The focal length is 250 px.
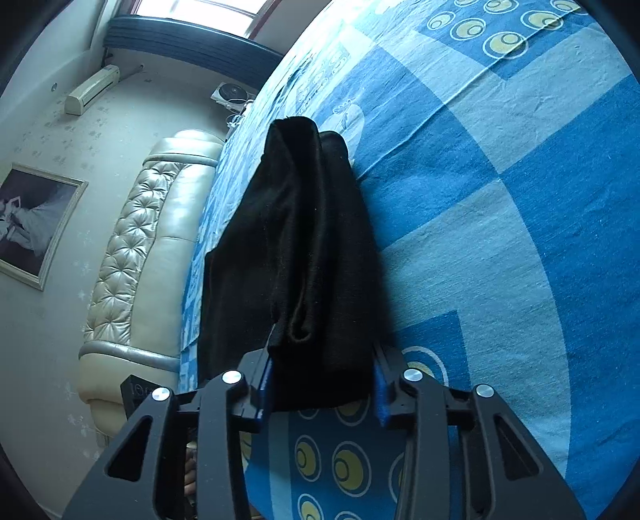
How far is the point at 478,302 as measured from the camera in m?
0.079

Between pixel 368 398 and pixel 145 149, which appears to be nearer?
pixel 368 398

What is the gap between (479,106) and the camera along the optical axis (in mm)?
87

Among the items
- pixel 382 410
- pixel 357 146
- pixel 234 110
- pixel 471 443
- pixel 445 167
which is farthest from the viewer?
pixel 234 110

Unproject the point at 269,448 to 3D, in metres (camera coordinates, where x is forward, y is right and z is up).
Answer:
(0.171, -0.049, -0.160)

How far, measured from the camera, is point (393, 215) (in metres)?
0.127

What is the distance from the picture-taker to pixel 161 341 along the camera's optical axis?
2.821 ft

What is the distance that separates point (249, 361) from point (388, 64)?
25.2cm

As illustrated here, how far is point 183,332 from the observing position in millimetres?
886

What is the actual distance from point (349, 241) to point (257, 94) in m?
2.810

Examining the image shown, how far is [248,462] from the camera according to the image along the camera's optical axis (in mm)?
197

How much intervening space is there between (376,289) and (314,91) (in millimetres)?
347

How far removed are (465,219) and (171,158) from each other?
171.4 centimetres

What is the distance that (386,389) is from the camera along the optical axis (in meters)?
0.075

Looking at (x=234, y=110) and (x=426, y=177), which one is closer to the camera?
(x=426, y=177)

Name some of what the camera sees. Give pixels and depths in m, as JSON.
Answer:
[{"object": "padded cream headboard", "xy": [136, 256], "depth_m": 0.973}, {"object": "pants", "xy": [296, 248], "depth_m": 0.119}]

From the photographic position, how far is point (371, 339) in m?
0.100

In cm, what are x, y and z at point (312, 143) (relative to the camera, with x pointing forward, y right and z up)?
(14.3, -0.8, 8.0)
